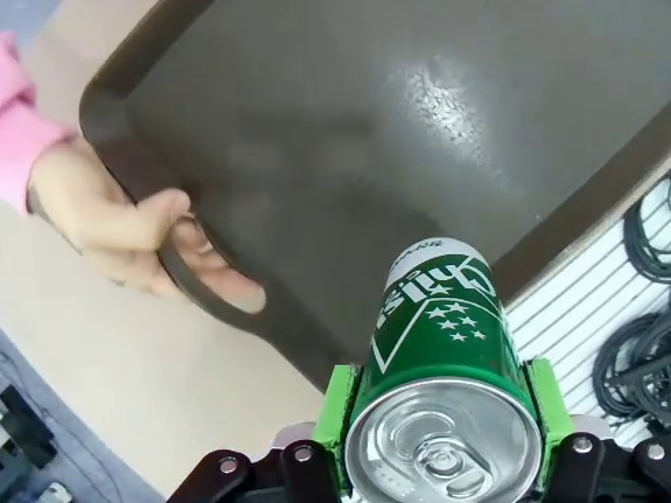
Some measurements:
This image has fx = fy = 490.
* **the surface at 299,384/the surface at 461,126 farther from lens:** The surface at 299,384.
* **depth to the surface at 55,317:** 566 millimeters.
* **d(the surface at 461,126, the surface at 148,118):** 231 millimeters.
* **the surface at 89,499 depth estimate:** 1830 millimeters.
* **3D dist the surface at 299,384 to the surface at 55,317:** 329 millimeters.
* **distance from the surface at 89,499 to the surface at 227,92:** 2184 millimeters.
* **the surface at 227,92 range from camera:** 339 millimeters.
